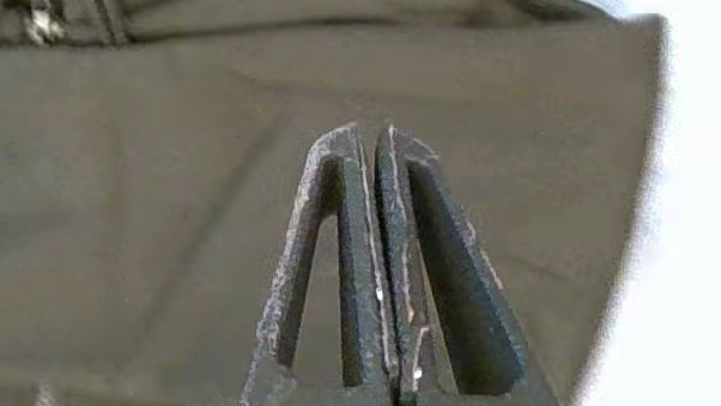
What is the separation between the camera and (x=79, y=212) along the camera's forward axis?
12.74 inches

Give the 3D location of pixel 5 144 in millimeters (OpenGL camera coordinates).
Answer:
(-153, 25, -319)

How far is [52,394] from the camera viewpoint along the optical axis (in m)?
0.33

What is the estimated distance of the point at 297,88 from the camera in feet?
1.07

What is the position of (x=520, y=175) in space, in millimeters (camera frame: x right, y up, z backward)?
(64, 12, -322)

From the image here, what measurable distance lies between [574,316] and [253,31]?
17.8 cm

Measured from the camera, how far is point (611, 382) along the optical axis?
1.219ft

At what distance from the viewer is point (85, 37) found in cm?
31.2

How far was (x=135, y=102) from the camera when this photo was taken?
0.32 meters

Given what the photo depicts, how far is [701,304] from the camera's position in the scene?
0.37m

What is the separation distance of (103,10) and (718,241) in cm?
29.3

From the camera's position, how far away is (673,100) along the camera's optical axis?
368 mm

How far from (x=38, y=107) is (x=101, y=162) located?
0.116ft

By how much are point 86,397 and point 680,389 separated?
27.2 centimetres

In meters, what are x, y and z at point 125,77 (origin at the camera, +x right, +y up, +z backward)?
(-0.101, 0.053, -0.319)

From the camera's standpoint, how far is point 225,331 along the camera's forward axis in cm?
32.5

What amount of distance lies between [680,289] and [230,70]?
231mm

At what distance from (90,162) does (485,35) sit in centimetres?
17.4
